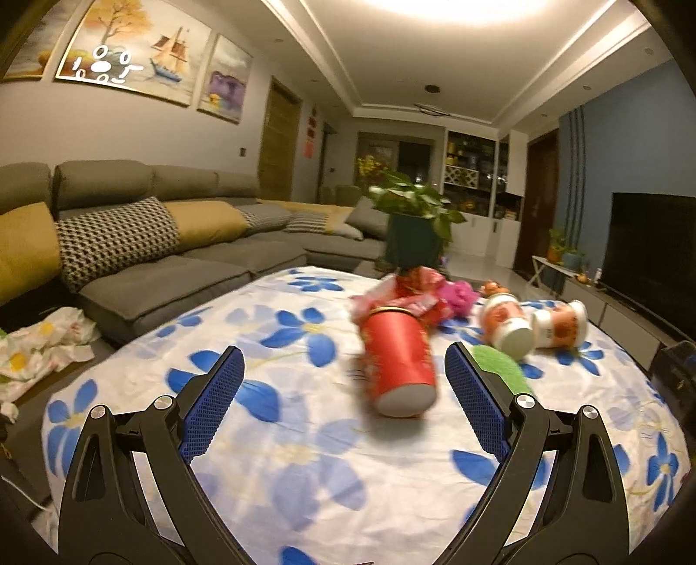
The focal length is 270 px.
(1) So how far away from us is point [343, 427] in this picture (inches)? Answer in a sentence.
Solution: From the lens, point [343, 427] is about 7.3 in away.
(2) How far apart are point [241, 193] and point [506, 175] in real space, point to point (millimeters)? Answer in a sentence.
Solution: Point [241, 193] and point [506, 175] sit about 4230 mm from each other.
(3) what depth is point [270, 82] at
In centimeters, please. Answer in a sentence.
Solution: Along the camera's viewing axis, point [270, 82] is 236.9 cm out.
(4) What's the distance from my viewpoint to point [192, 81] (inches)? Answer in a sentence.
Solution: The estimated depth of point [192, 81] from the camera is 53.5 in.
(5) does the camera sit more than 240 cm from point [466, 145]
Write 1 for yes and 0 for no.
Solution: 1
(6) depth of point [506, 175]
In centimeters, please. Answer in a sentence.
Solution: From the viewpoint of this photo, point [506, 175] is 379.2 cm away.
